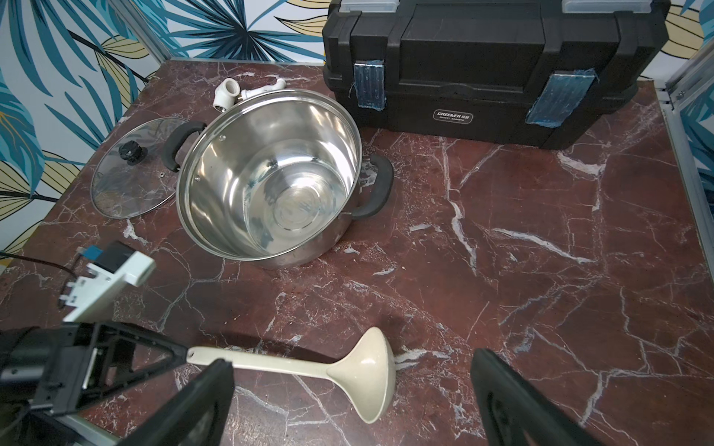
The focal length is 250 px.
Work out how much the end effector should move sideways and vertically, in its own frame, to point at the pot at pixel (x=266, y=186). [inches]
The alignment correction needed for the pot at pixel (x=266, y=186) in gripper coordinates is 6.3 inches left and 2.7 inches down.
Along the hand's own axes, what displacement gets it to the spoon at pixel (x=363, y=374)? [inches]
Go 0.5 inches right, 7.7 inches down and 4.9 inches forward.
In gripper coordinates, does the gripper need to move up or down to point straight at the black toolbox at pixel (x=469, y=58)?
It's up.
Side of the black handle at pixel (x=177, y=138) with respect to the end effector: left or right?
My answer: left.
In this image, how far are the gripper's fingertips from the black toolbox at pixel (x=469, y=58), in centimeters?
36.7 centimeters from the fingertips.
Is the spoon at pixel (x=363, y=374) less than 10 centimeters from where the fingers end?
nope
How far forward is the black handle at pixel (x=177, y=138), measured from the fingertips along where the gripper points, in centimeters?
Approximately 32.1 centimeters.
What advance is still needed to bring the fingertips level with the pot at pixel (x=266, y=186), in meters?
Around 0.376 meters to go.
